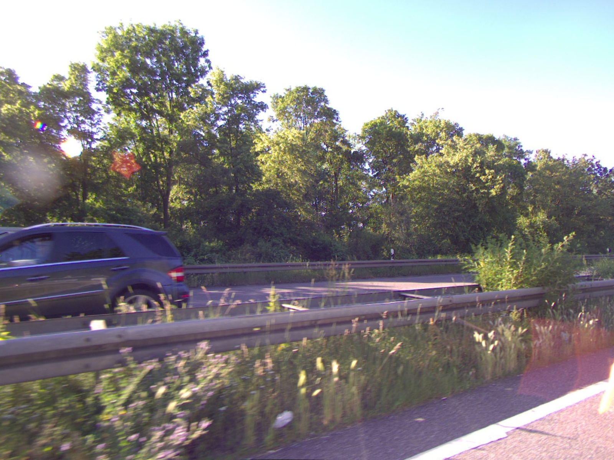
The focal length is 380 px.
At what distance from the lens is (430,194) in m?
28.5

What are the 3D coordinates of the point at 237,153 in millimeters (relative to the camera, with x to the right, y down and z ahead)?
(-3851, -4049, 20689)

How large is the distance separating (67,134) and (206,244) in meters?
26.0

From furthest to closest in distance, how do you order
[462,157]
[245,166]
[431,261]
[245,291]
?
[462,157] → [245,166] → [431,261] → [245,291]

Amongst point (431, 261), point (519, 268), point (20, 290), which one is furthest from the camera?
point (431, 261)

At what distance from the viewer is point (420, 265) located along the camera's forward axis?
19.8 meters

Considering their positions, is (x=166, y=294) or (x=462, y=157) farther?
(x=462, y=157)

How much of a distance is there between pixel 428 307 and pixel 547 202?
41.8 meters

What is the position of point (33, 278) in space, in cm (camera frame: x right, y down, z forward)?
(-387, 66, 512)

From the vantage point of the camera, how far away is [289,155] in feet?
93.4

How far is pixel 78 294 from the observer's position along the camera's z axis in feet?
17.8

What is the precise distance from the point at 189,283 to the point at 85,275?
1598mm

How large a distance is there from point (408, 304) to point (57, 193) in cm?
3167

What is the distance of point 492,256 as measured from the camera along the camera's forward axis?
6.52 meters

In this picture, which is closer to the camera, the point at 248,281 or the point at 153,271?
the point at 153,271

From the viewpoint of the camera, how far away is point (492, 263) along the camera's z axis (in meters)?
6.34

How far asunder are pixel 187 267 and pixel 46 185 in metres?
23.4

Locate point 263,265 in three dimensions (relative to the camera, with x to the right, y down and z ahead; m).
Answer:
(-1.76, 1.38, 15.14)

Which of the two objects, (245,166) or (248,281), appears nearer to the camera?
(248,281)

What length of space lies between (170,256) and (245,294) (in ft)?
5.13

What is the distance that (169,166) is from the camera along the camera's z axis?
30.2 m

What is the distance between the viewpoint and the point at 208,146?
72.9ft

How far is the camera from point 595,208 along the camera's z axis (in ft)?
128
